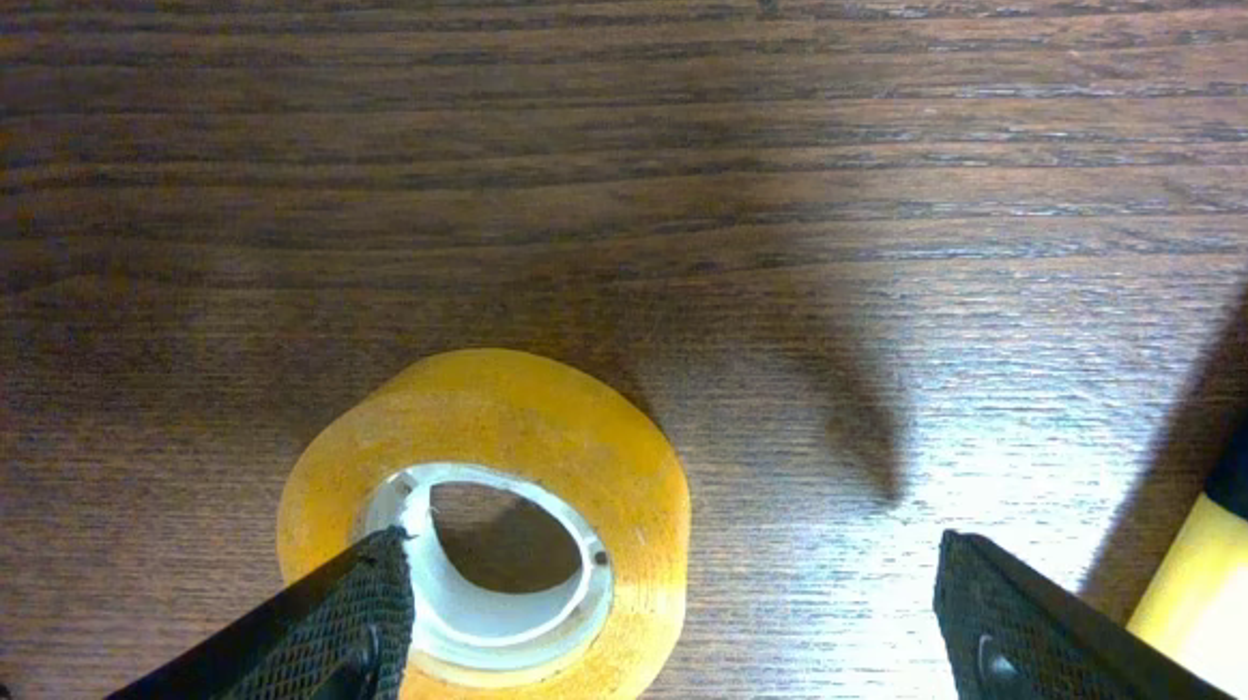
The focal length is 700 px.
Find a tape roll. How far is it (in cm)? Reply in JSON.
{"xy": [488, 417], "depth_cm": 9.0}
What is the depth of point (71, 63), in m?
0.097
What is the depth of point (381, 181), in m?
0.100
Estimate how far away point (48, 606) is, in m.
0.119
